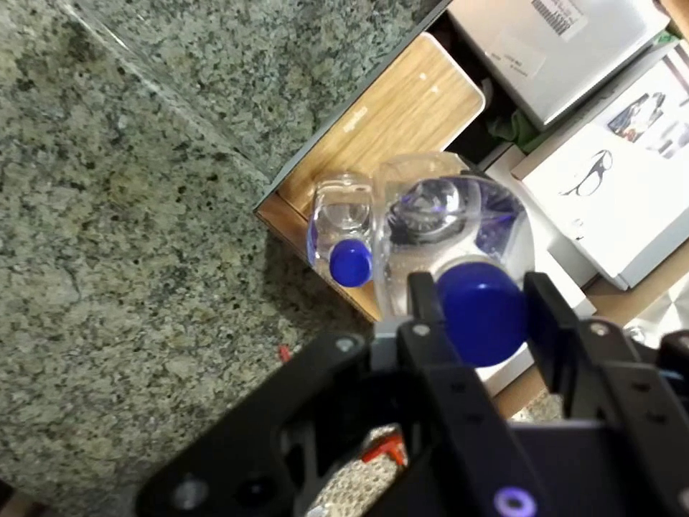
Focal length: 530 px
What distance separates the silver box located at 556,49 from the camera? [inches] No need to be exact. The silver box located at 556,49 sits about 18 in away.
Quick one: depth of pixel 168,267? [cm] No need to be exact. Approximately 59 cm.
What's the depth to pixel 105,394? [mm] It's about 642 mm away.
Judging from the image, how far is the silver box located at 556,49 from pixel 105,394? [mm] approx 610 mm
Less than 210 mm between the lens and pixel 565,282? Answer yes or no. no
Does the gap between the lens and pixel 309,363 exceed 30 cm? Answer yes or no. no
